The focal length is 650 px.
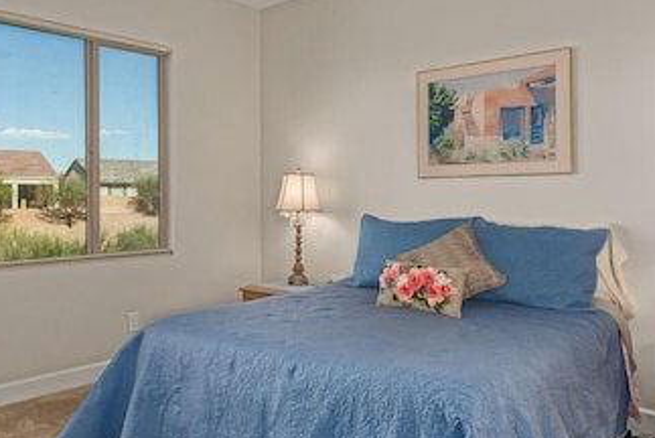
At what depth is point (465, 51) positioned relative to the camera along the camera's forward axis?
401 centimetres

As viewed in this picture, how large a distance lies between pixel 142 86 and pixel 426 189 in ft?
6.51

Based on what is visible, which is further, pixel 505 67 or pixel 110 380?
pixel 505 67

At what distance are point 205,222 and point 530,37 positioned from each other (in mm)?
2387

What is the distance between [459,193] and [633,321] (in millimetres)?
1127

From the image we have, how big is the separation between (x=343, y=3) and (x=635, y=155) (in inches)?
83.0

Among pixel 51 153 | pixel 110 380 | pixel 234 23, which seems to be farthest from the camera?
pixel 234 23

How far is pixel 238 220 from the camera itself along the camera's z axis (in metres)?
4.90

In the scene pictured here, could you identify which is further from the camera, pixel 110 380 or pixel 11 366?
pixel 11 366

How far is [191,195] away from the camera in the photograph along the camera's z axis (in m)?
4.51

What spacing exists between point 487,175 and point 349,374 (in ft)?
7.16

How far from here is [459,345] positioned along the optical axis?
2.36 m

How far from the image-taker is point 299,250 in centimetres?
457

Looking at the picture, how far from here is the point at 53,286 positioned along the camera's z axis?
12.1ft

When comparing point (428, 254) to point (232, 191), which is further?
point (232, 191)

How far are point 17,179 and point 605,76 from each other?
10.6 ft

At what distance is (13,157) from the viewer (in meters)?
3.54

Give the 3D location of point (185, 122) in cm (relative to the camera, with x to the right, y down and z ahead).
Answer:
(-100, -67, 445)

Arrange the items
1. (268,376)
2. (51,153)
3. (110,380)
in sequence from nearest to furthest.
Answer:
(268,376) < (110,380) < (51,153)

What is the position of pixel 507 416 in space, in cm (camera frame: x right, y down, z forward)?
(50, 56, 198)

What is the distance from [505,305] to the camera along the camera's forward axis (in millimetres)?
3194

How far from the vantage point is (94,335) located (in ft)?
12.8

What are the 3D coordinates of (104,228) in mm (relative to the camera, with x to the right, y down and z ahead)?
(-1438, 58, 4046)
